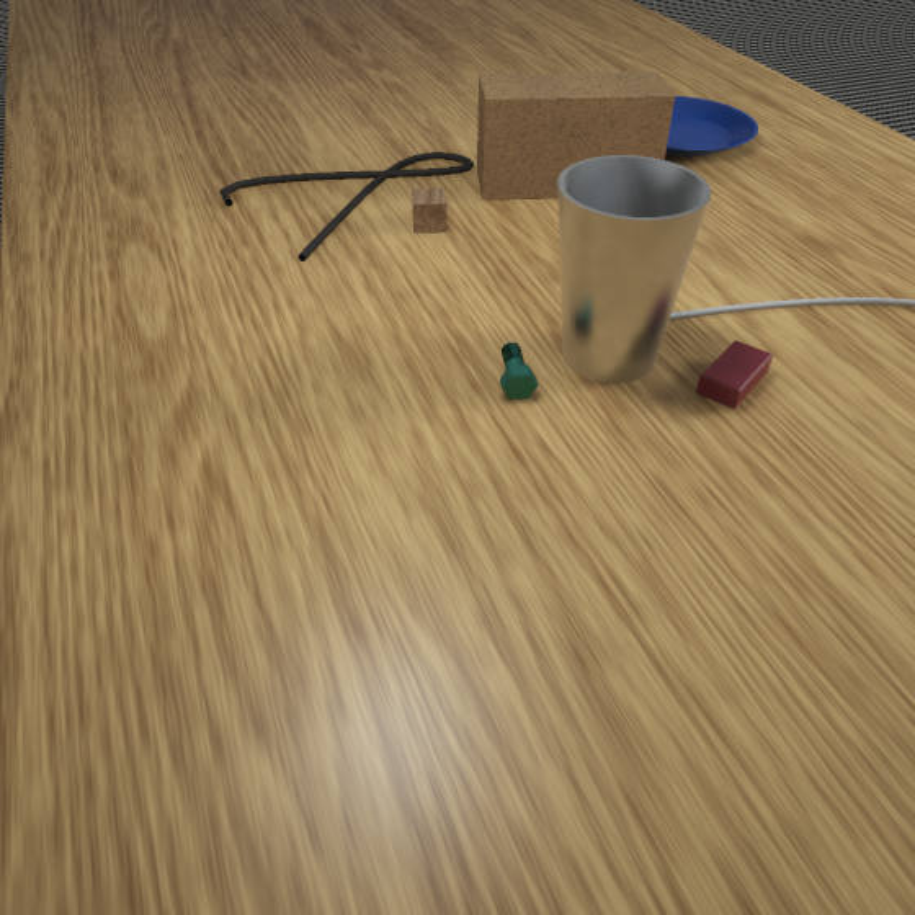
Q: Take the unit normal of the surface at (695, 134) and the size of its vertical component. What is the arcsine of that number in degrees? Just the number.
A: 90
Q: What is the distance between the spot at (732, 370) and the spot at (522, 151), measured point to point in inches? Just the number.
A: 11
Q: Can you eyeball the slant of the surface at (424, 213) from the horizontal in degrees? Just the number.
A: 89
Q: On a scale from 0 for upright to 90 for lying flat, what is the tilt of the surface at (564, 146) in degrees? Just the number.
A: 0
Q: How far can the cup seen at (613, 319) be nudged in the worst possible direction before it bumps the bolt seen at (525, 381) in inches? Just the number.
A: 1
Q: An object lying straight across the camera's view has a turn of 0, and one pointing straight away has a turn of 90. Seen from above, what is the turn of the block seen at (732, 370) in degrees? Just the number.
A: 52
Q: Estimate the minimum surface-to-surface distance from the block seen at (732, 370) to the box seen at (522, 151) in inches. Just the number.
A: 9
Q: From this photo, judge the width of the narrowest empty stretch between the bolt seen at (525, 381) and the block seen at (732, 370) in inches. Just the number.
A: 4
